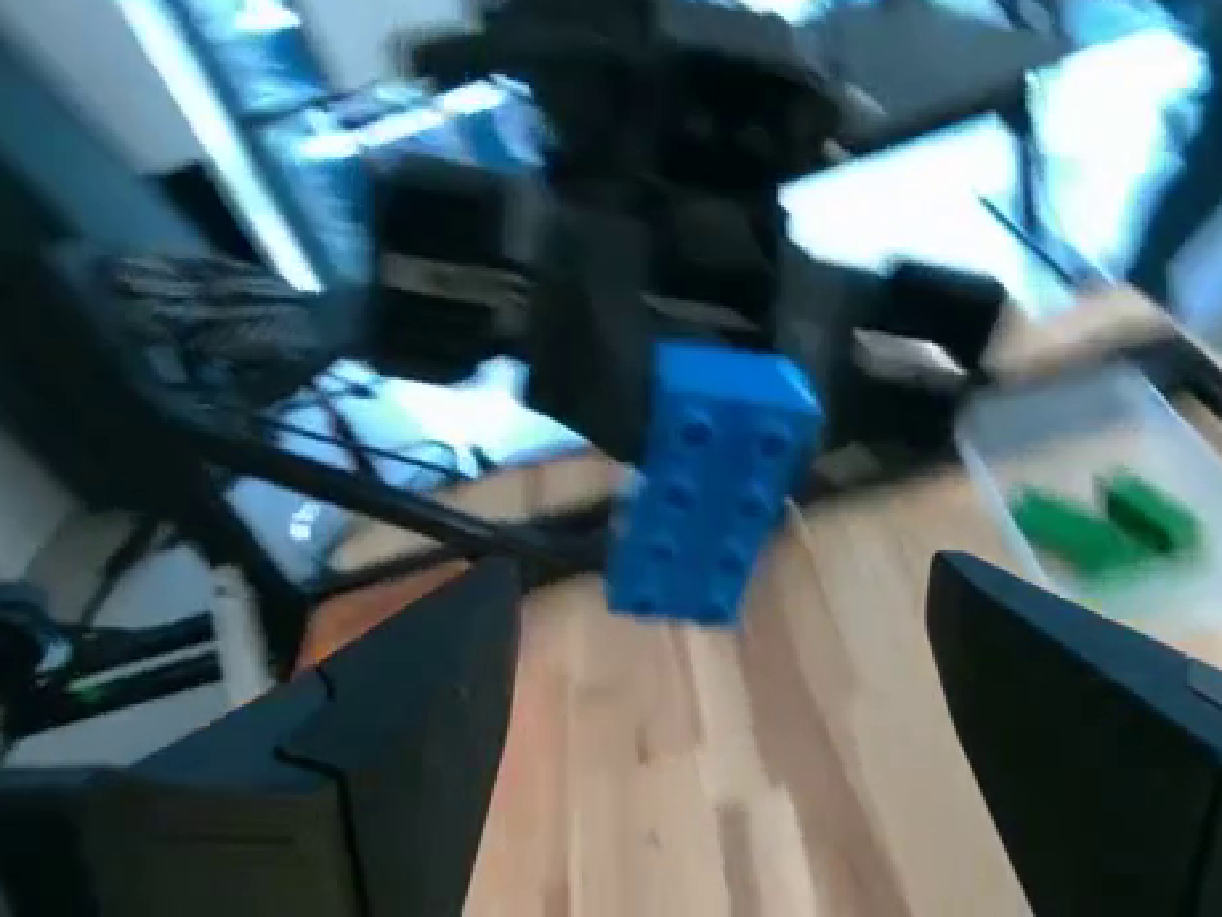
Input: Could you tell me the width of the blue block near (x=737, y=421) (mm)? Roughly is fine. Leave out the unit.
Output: 31
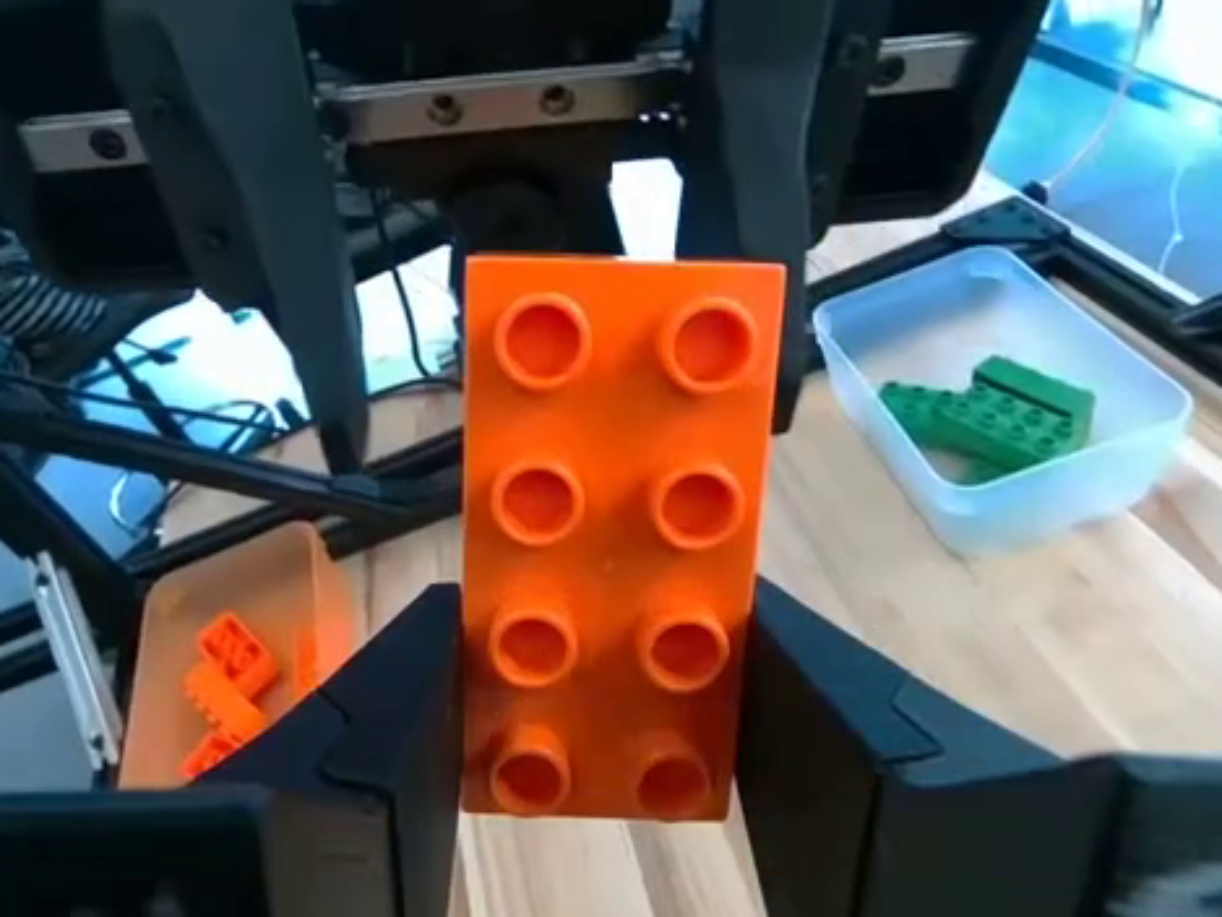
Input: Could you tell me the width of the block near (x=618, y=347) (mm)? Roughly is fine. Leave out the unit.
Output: 30
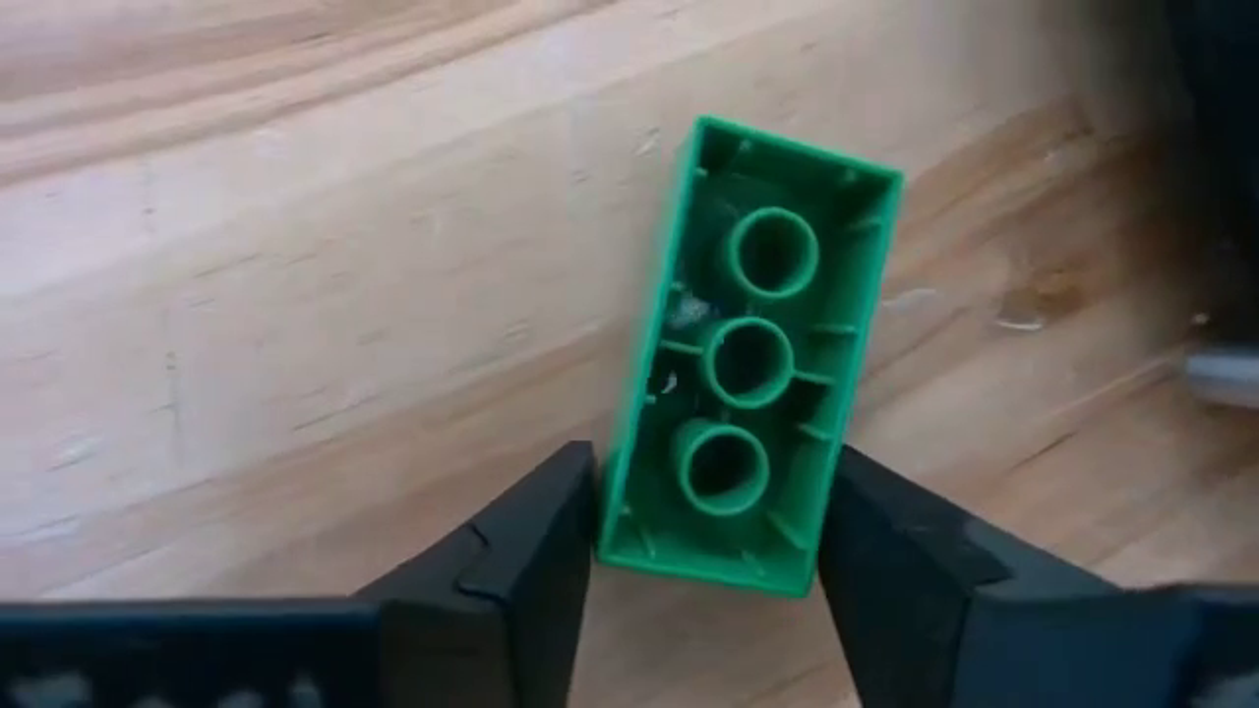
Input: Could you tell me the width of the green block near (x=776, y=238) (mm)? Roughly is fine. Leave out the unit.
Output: 32
